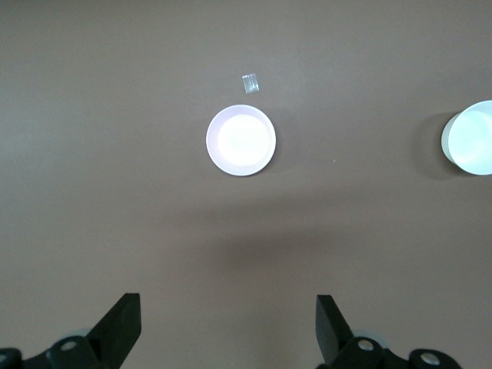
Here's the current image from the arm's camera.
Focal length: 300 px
Planning a pinch grasp on the pink bowl at (240, 141): how wide is it?
Options: 231 mm | 122 mm | 437 mm | 825 mm
=> 122 mm
what's the real distance the pink bowl at (240, 141) to the white bowl at (469, 138)
Options: 717 mm | 405 mm
=> 405 mm
